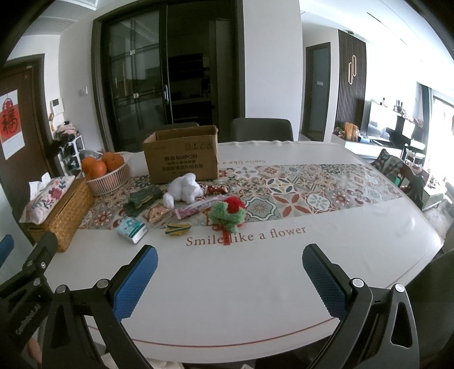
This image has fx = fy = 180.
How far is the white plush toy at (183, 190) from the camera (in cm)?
48.0
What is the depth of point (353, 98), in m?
2.092
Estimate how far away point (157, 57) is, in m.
1.201
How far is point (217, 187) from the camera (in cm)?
50.5
